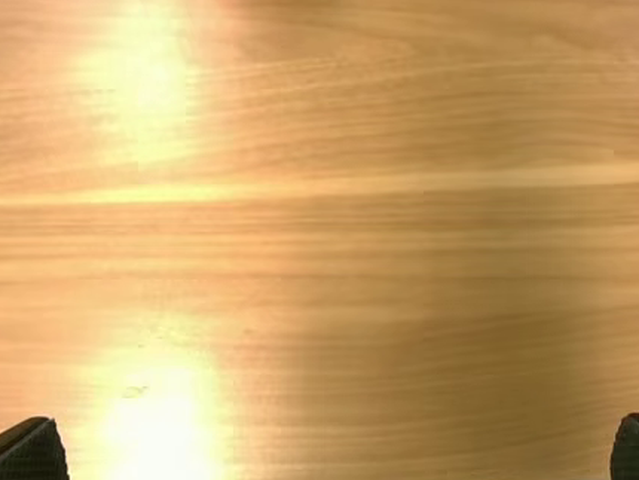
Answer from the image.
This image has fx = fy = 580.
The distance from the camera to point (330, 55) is 36.0 centimetres.
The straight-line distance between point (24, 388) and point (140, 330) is 6.9 centimetres.
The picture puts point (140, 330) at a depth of 32.5 centimetres.
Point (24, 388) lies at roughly 31.7 centimetres from the camera.
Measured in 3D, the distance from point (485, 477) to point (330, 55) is 26.3 centimetres.
